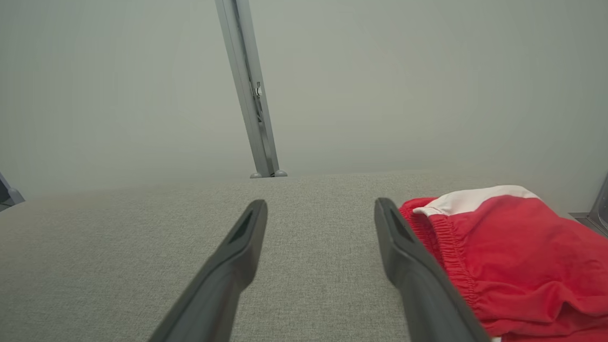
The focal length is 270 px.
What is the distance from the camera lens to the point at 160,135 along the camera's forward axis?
2.721ft

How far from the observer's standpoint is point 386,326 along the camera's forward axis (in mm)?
223

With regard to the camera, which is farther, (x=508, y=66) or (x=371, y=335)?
(x=508, y=66)

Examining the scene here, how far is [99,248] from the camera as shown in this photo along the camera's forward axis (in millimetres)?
368

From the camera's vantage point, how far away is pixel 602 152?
2.142ft

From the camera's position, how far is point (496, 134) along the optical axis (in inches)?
27.04

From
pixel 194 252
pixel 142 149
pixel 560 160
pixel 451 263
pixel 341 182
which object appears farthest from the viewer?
pixel 142 149

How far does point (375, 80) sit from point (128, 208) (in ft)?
1.992

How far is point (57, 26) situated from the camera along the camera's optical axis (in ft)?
2.349

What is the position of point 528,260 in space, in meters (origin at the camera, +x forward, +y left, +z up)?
(0.216, -0.197, -0.078)

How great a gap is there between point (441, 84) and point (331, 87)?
278 millimetres

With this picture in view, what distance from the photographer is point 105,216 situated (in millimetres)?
454

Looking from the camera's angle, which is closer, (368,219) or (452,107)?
(368,219)

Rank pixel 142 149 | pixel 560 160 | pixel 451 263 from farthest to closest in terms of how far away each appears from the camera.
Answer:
pixel 142 149
pixel 560 160
pixel 451 263

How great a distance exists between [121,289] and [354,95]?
24.62 inches

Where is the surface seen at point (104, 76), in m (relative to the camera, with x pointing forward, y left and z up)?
(0.766, 0.555, 0.263)

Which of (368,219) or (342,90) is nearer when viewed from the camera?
(368,219)

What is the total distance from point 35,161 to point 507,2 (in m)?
1.464

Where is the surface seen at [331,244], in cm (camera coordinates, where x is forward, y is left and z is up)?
(32.0, -3.3, -9.0)

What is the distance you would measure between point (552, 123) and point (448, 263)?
0.716 meters

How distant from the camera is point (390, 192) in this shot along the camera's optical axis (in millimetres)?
423

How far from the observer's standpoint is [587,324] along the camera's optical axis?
0.607ft

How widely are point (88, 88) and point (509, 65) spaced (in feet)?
3.672
